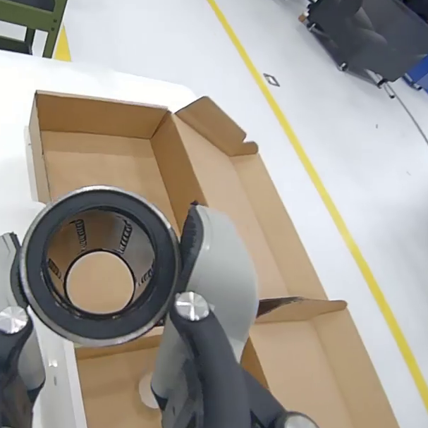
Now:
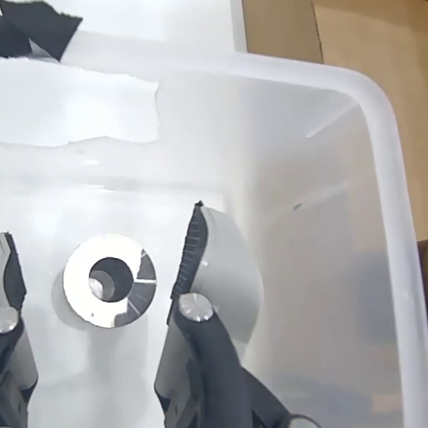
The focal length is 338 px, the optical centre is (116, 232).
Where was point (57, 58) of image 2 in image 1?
out of view
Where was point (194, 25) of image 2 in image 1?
[5, 170]
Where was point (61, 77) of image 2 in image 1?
out of view
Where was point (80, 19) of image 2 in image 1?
out of view
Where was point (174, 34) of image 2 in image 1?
out of view
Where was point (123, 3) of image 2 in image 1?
out of view
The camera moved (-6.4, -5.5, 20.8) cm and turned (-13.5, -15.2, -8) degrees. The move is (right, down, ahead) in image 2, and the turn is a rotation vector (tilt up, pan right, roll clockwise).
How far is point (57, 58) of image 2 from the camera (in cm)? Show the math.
Match in image 1: out of view, so can't triangulate
Depth ≈ 10.4 cm
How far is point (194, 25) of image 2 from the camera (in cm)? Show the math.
Match in image 1: (5, 170)
Lens distortion: too large to triangulate
Depth ≈ 23.3 cm
